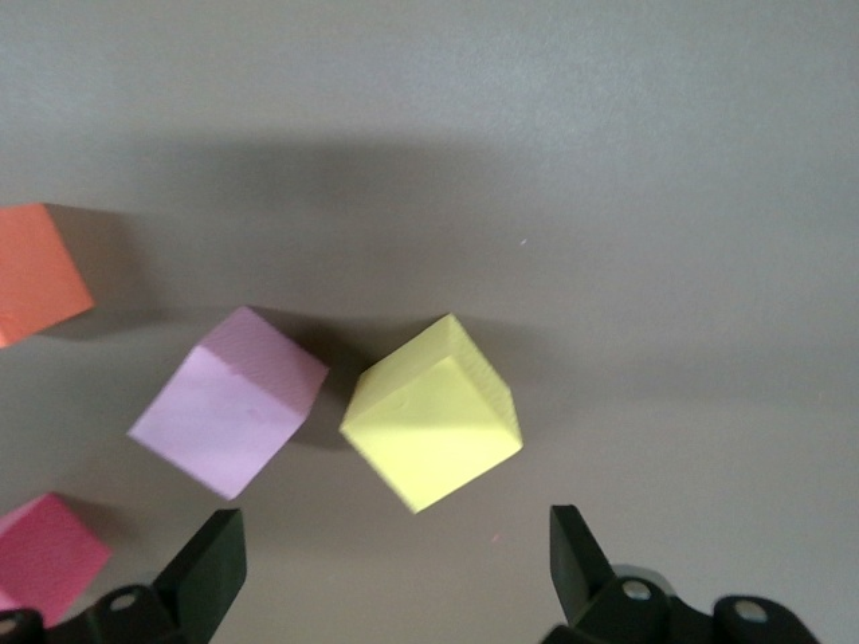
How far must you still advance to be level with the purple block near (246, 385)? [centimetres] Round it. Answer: 8 centimetres.
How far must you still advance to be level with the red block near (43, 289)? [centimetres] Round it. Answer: 10 centimetres.
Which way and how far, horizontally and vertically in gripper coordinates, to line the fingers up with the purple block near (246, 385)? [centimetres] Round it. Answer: Left: 7 centimetres and up: 2 centimetres.
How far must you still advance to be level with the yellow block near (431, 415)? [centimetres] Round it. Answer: 7 centimetres.
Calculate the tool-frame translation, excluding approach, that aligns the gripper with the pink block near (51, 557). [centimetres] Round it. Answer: Left: 22 centimetres and down: 10 centimetres.
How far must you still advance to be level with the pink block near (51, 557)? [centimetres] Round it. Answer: 14 centimetres.
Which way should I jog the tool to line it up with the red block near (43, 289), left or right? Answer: Left.
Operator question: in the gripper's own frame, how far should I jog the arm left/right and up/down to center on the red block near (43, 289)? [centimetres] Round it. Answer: Left: 18 centimetres and up: 7 centimetres.
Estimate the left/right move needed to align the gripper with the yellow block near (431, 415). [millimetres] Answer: Right: 11 millimetres.
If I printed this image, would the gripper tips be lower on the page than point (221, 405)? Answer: Yes.
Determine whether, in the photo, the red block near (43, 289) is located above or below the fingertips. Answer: Above.
